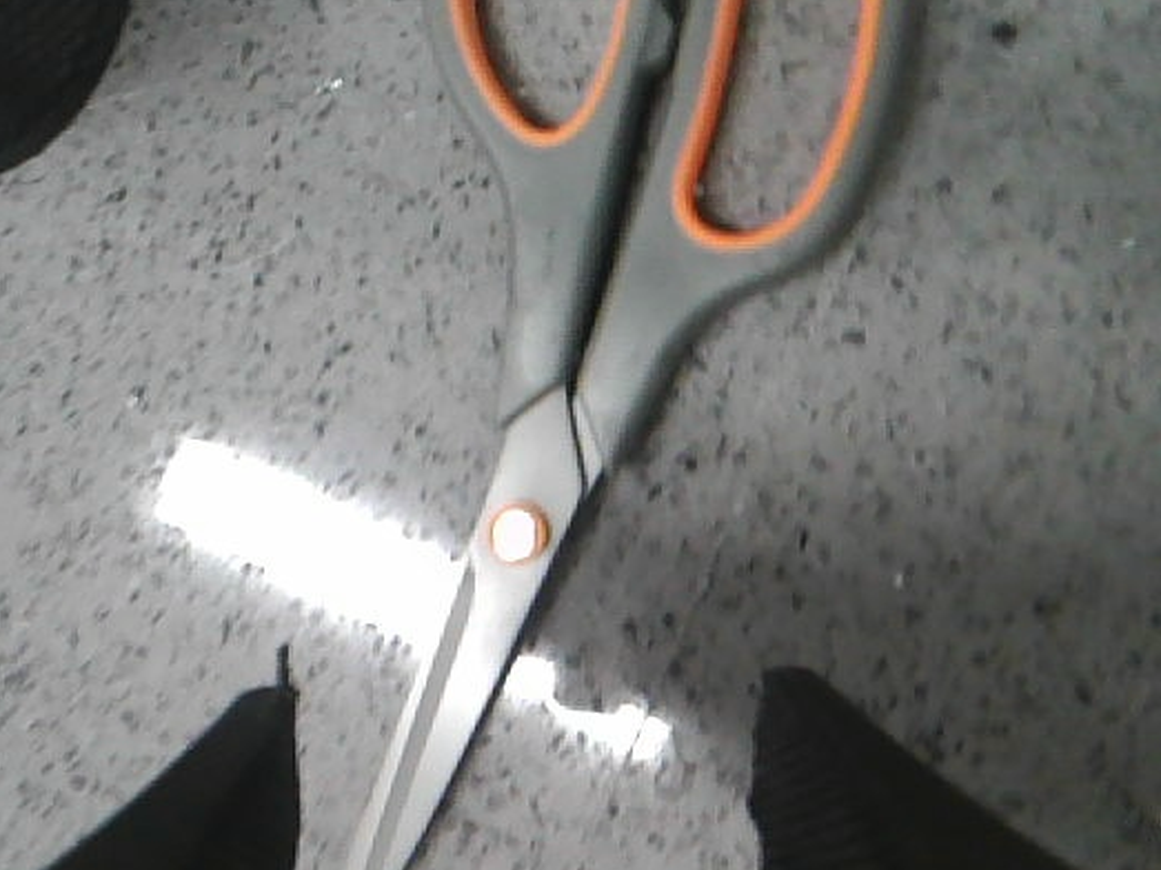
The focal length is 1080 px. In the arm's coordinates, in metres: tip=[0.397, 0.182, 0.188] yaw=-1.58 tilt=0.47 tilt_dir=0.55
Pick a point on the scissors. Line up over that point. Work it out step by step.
Scissors: at (624, 269)
Going straight down, the gripper lands at: (640, 659)
Offset right in the image ≈ 0.002 m
Offset up in the image ≈ 0.064 m
Image right, in the arm's axes = (cos(yaw), sin(yaw)) = (cos(-1.58), sin(-1.58)) = (-0.009, -1.000)
Image up, in the arm's axes = (-sin(yaw), cos(yaw)) = (1.000, -0.009)
Move = offset right × image right + offset up × image up = 0.002 × (-0.009, -1.000) + 0.064 × (1.000, -0.009) = (0.064, -0.003) m
New position = tip + move = (0.397, 0.182) + (0.064, -0.003) = (0.461, 0.179) m
Length of the move = √(0.064² + (-0.003)²) = 0.064 m
Lined up already (within 0.02 m)? 0.064 ≥ 0.02, so no
